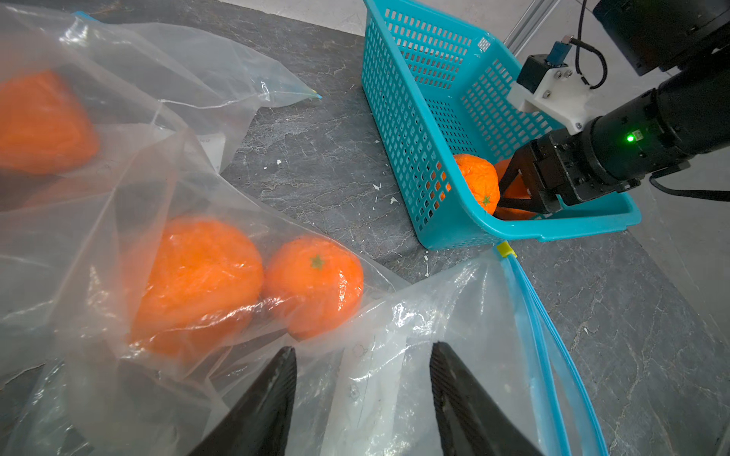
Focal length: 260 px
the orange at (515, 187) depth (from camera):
0.271 meters
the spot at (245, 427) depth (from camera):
0.061 meters
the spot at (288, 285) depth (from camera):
0.162 meters
